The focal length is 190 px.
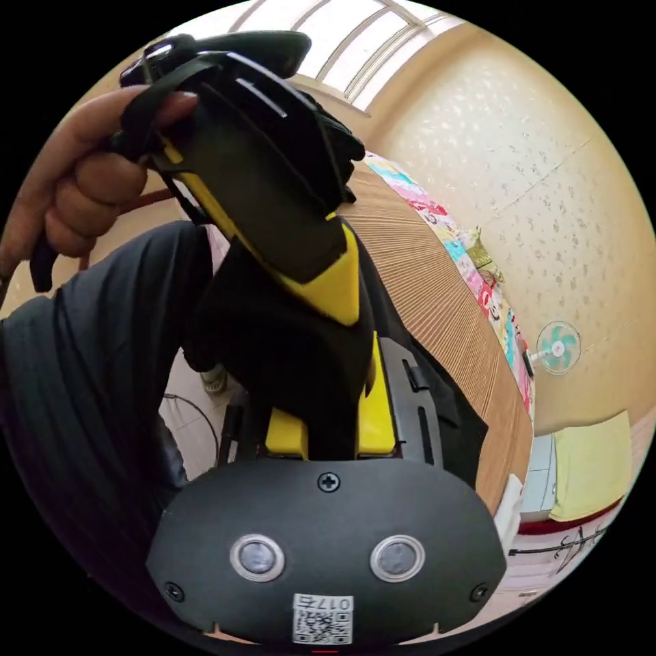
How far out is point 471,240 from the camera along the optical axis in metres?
1.073

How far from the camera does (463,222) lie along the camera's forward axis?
4.010 feet

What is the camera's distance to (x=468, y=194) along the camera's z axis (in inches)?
42.16
